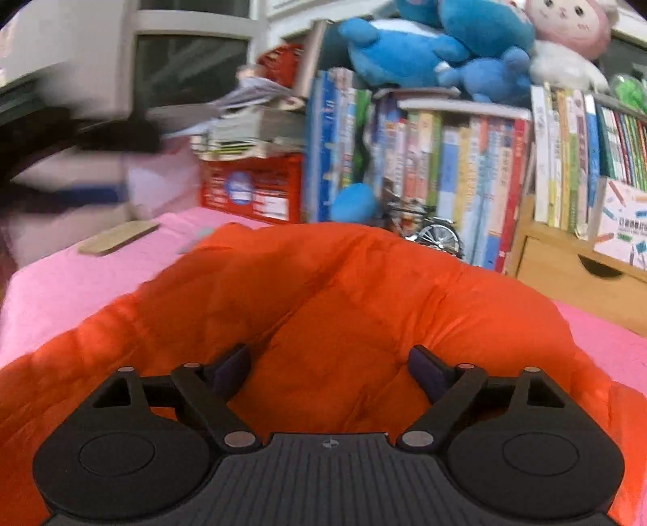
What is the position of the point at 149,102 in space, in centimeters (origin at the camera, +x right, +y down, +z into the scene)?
(-43.6, -42.5, 54.2)

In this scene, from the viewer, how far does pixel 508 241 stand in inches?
13.95

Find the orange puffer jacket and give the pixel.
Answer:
[344,306]

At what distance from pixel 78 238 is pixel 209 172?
0.353 metres

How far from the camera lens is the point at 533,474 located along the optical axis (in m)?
0.038

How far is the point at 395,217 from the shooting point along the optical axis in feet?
1.526

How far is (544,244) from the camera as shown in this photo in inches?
12.43

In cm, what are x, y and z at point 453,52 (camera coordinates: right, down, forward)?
(18.0, -33.3, 32.5)

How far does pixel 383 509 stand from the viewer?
37 millimetres

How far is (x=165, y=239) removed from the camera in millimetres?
432

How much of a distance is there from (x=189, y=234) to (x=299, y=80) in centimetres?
32.4

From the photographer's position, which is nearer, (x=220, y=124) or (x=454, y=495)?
(x=454, y=495)

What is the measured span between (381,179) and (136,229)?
43.6 cm

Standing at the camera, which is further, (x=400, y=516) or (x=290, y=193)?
(x=290, y=193)

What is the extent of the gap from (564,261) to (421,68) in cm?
33.8

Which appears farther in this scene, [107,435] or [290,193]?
[290,193]

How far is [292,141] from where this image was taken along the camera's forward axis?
1.553 ft

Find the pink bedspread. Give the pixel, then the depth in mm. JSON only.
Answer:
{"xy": [72, 284], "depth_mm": 285}

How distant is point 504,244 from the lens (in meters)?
0.360
